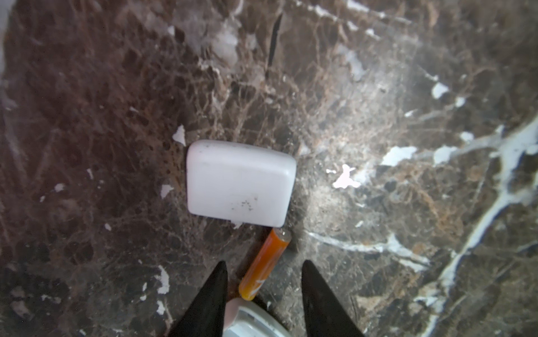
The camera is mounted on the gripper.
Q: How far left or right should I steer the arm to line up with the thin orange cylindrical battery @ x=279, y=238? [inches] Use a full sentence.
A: To line the gripper up with the thin orange cylindrical battery @ x=279, y=238, it needs to move 0.3 inches to the right.
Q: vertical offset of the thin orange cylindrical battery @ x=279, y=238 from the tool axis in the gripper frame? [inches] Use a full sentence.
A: From the hand camera's perspective, the thin orange cylindrical battery @ x=279, y=238 is offset from the gripper centerline by 0.6 inches up.
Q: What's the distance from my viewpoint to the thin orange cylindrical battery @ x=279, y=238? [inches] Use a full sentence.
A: The distance from the camera to the thin orange cylindrical battery @ x=279, y=238 is 3.7 inches.
